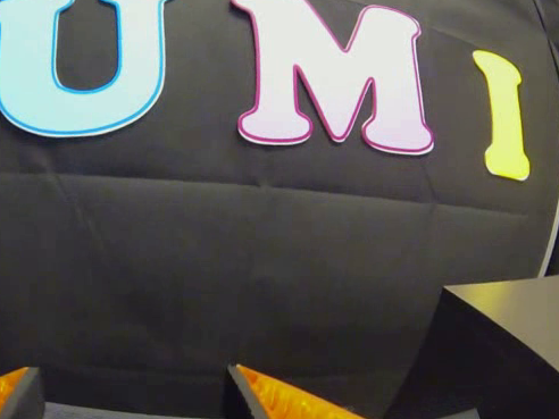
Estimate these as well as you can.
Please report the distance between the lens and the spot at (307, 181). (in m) 0.601 m
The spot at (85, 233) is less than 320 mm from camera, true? no
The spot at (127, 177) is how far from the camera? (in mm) 528 mm
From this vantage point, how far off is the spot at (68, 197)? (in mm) 507 mm
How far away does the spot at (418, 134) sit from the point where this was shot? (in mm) 643 mm
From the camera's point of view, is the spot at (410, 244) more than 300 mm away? yes
